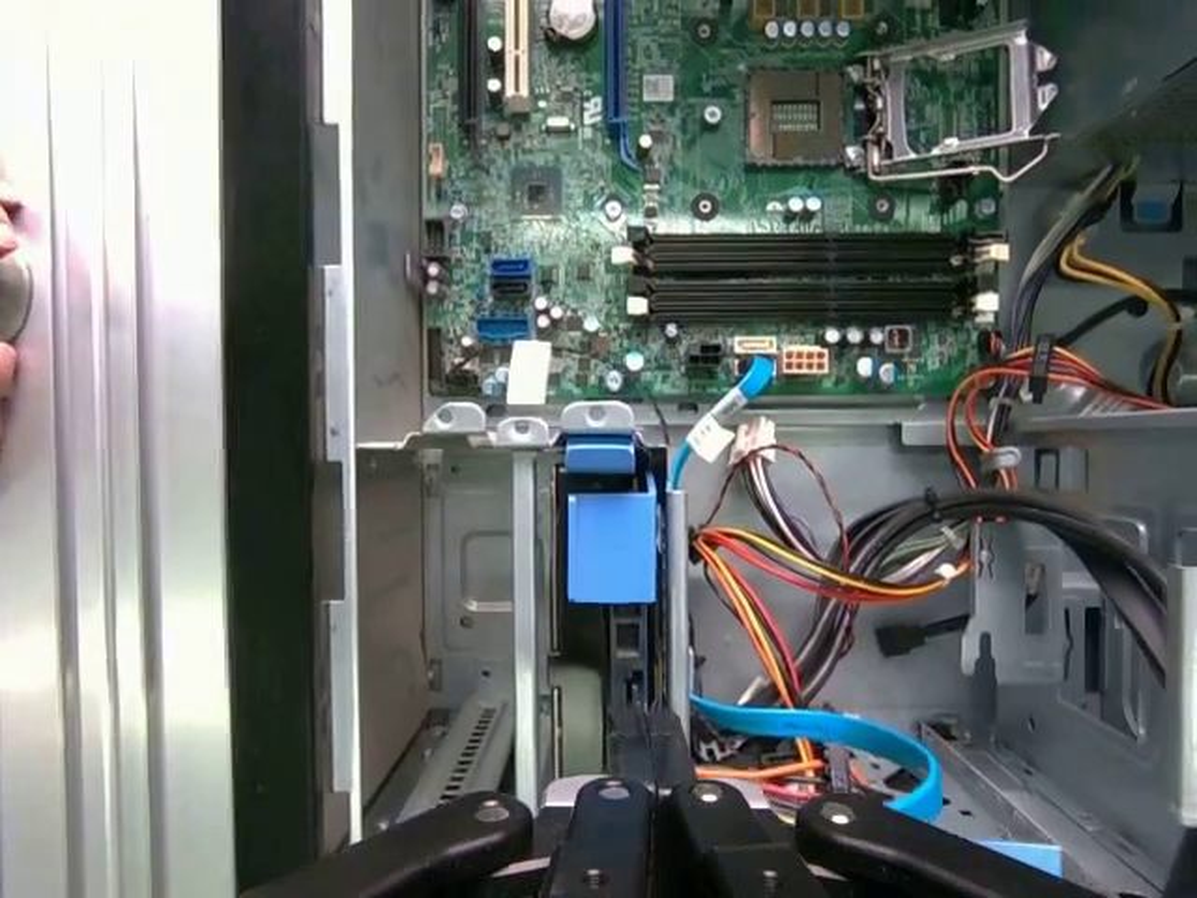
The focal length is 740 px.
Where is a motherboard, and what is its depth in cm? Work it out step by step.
Location: (655, 204)
Opposite edges: (425, 200), (999, 200)
Span in the image = 999 - 425 = 574 px
Physical span ≈ 24.3 cm
Depth = focal length × physical span / span in the image = 740 × 24.3 / 574 = 31.3 cm
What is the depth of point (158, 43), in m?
0.335
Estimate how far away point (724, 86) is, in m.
0.312
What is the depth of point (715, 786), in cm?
12.0
